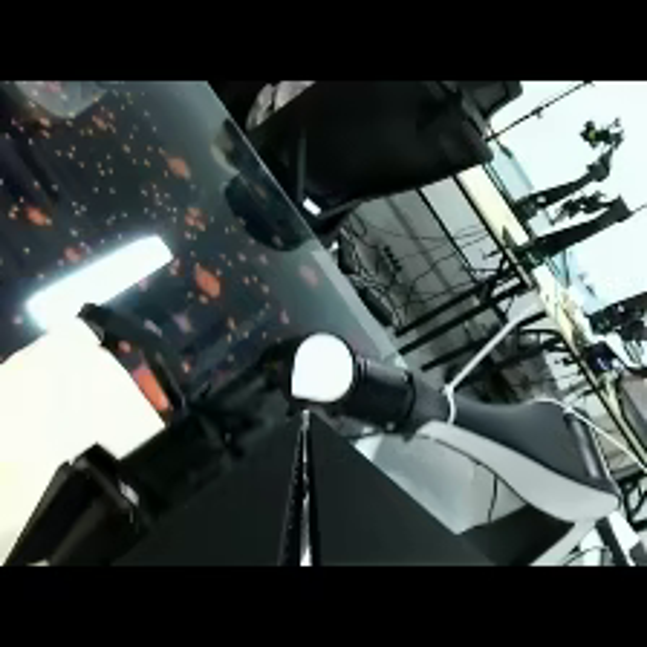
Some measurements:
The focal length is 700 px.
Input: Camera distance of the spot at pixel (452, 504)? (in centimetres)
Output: 121.6 centimetres
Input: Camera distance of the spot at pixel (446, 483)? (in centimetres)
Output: 123.7 centimetres
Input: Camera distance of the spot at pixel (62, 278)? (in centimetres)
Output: 70.9 centimetres
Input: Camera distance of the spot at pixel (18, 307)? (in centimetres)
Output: 64.5 centimetres
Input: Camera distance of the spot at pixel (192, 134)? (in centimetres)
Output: 107.2 centimetres
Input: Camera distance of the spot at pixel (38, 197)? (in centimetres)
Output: 73.8 centimetres
